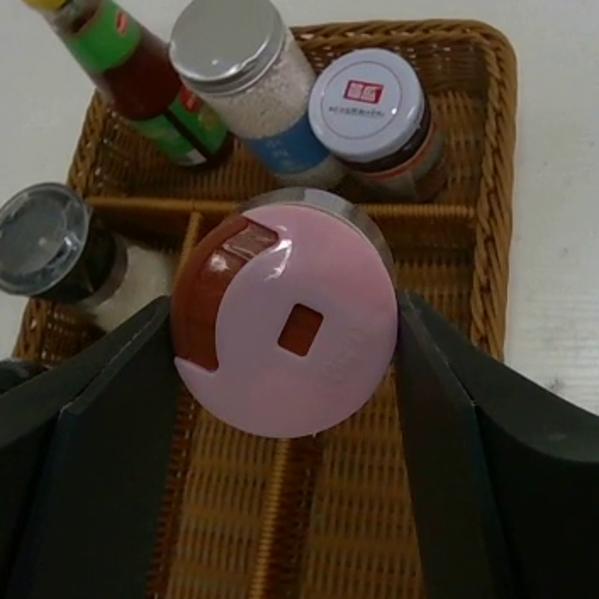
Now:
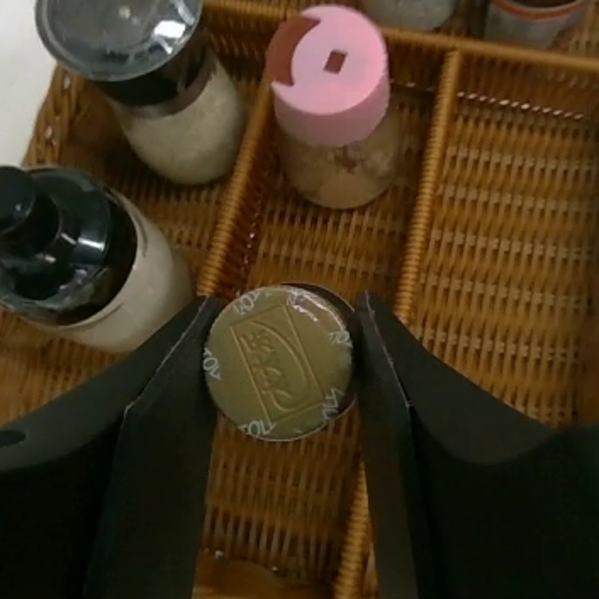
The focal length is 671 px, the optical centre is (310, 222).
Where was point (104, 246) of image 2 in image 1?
hidden
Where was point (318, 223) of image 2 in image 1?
hidden
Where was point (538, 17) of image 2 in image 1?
[384, 177]
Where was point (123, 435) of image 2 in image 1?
on the gripper
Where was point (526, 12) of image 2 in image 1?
[373, 176]
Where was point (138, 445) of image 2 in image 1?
on the gripper
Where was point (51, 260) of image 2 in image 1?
out of view
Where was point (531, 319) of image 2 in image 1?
hidden
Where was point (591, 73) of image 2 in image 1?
[432, 217]
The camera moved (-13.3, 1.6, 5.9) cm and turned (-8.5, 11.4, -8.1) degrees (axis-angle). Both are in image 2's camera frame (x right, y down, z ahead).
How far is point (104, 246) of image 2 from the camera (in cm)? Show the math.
Match in image 1: hidden, so can't triangulate
Estimated depth ≈ 24.2 cm
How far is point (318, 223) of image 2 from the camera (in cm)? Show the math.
Match in image 1: hidden, so can't triangulate
Estimated depth ≈ 35.1 cm
